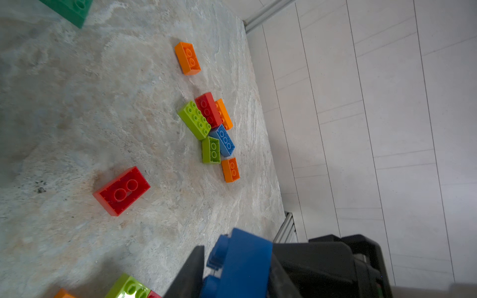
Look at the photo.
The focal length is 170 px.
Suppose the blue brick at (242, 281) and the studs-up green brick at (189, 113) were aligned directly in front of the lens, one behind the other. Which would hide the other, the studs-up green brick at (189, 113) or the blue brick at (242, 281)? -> The blue brick.
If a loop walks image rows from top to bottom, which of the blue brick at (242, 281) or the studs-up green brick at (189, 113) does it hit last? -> The blue brick.
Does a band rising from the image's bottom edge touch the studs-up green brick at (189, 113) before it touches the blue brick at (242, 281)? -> No.
